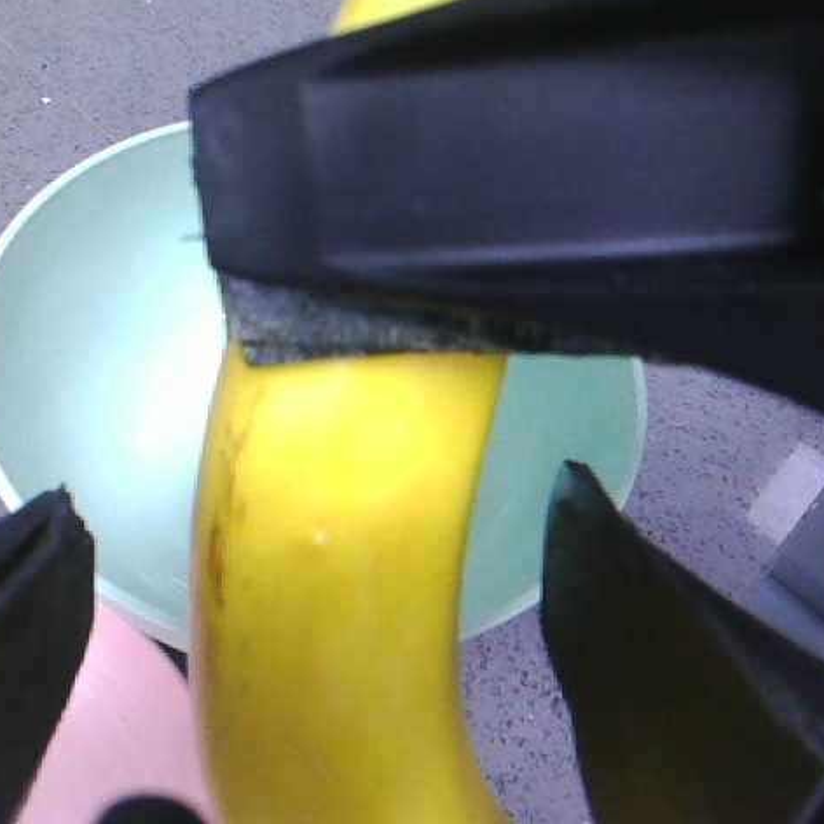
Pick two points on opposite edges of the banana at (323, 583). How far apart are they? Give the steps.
Actual size: about 3.4 cm
Opposite edges: (192, 583), (460, 583)
Size in pixels = 460 - 192 = 268 px
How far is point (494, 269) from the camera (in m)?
0.074
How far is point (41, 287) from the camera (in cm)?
27.1
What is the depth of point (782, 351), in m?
0.065
